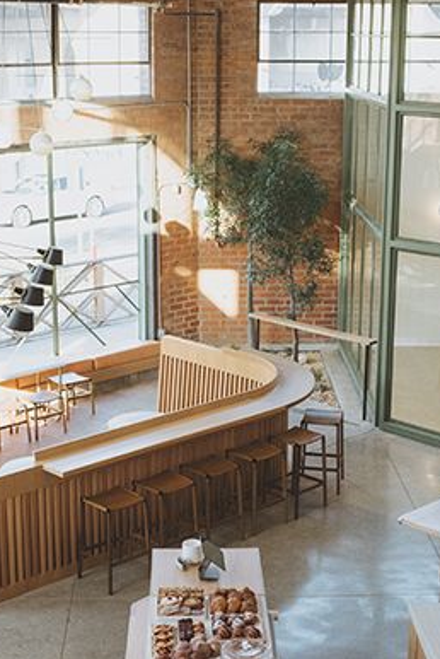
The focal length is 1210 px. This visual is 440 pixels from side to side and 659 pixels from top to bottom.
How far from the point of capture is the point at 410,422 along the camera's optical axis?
43.1 ft

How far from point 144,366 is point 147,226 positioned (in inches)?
71.7

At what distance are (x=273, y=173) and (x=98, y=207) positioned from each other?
224 centimetres

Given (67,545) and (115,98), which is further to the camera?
(115,98)

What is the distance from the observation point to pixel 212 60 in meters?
15.7

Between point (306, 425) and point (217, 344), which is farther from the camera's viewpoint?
point (217, 344)

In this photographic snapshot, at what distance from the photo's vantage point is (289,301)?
16410 mm

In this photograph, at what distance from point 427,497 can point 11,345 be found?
5876 millimetres

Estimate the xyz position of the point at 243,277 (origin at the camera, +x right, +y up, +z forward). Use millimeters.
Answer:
(308, 695, 16307)

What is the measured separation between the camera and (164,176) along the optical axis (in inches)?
618

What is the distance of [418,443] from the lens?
42.3 ft

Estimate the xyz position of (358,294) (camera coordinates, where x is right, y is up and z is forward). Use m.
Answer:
(1.73, 0.43, 15.11)

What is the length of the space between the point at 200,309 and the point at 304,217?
2.25 meters

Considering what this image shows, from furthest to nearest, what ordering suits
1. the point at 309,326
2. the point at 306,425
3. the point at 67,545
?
the point at 309,326 → the point at 306,425 → the point at 67,545

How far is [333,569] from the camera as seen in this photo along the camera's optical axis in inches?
382

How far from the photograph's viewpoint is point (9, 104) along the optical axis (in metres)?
13.9

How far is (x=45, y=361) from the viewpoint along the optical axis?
15.0 m

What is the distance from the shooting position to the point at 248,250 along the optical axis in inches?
635

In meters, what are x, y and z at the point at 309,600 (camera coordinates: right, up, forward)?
(0.68, -2.05, 9.14)

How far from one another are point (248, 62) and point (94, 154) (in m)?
2.38

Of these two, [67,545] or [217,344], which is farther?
[217,344]

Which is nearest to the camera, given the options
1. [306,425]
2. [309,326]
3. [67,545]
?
[67,545]

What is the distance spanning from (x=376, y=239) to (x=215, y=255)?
307 cm
